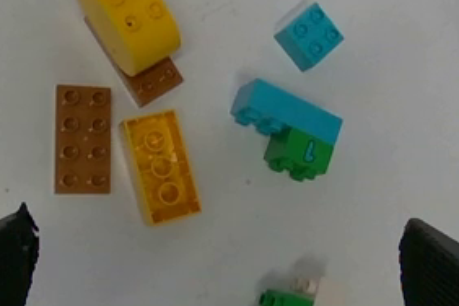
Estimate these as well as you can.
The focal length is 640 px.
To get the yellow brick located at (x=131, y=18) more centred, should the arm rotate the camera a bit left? yes
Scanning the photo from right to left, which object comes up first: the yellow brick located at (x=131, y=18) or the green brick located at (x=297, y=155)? the green brick
